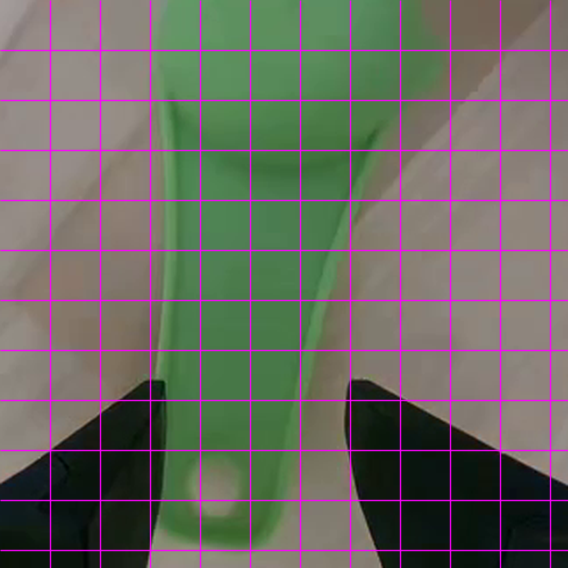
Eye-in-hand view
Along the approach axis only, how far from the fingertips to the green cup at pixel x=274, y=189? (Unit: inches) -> 0.6 inches
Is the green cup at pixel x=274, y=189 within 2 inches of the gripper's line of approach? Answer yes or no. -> yes
